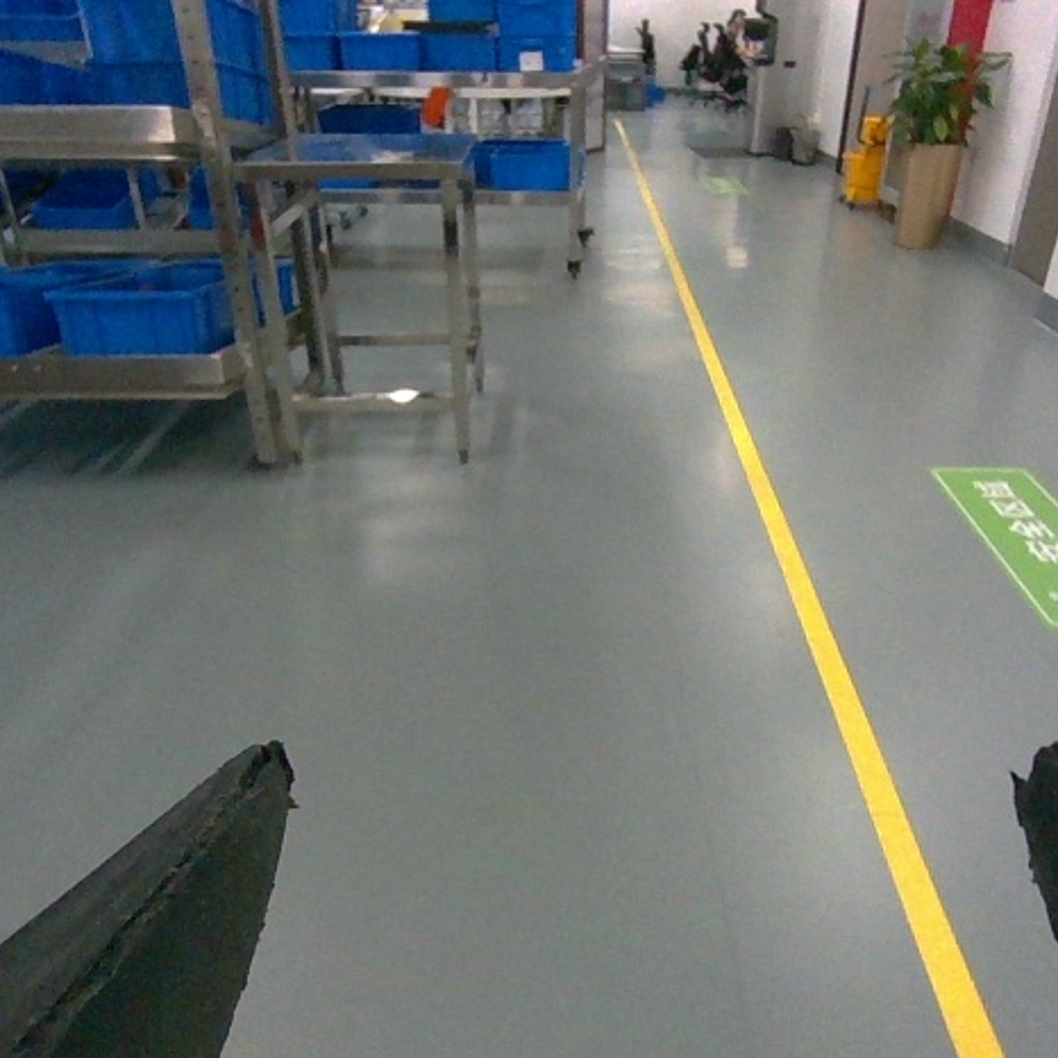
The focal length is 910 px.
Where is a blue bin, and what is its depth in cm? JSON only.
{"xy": [169, 307], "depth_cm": 216.1}
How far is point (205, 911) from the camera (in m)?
0.080
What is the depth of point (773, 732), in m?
1.587
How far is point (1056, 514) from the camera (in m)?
2.306
